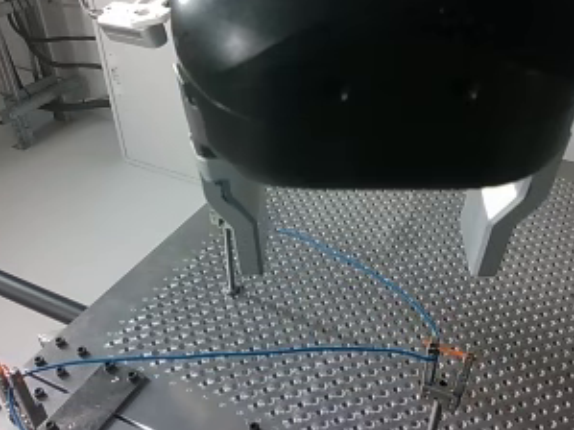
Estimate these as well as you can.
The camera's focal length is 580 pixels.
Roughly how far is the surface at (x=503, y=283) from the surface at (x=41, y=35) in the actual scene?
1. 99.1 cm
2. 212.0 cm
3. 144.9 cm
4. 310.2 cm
2.
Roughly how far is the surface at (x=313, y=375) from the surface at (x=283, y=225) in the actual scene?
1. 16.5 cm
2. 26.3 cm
2.
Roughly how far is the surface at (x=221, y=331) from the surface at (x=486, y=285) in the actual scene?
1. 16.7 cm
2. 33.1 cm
2.
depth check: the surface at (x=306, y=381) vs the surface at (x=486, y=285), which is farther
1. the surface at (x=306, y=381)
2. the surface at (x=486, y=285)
2.
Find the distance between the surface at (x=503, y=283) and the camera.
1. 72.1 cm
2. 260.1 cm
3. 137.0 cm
1.
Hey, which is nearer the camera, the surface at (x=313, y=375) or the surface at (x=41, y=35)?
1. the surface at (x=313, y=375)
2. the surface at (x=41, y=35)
1.
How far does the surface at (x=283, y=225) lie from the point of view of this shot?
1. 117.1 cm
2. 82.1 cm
2.
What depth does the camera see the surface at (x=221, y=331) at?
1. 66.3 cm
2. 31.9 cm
1.
